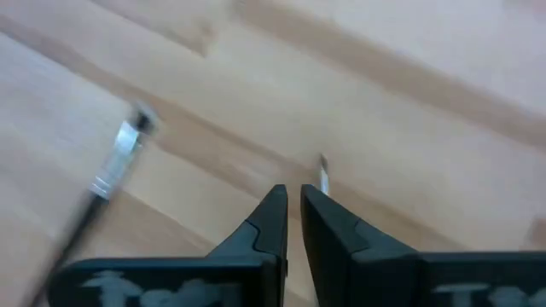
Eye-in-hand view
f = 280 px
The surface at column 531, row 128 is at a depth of 13.2 centimetres.
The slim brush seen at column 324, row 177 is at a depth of 14.4 centimetres.
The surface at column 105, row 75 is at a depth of 16.5 centimetres.
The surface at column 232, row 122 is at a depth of 15.2 centimetres.
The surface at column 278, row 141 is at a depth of 14.8 centimetres.
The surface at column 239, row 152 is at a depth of 15.1 centimetres.
